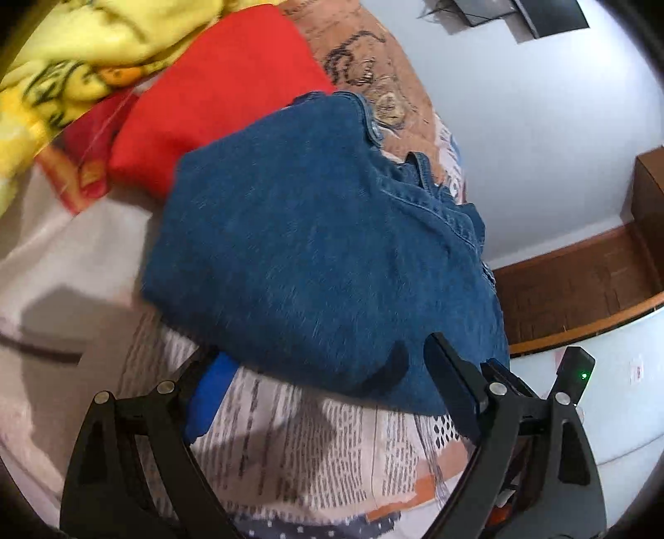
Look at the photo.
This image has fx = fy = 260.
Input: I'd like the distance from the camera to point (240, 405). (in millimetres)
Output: 96 millimetres
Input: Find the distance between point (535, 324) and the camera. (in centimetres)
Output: 145.5 centimetres
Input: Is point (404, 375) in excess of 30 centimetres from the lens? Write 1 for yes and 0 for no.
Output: 0
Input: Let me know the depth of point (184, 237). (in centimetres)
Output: 8.6 centimetres
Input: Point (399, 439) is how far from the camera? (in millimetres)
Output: 132 millimetres
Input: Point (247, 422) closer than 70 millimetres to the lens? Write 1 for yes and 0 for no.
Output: 0
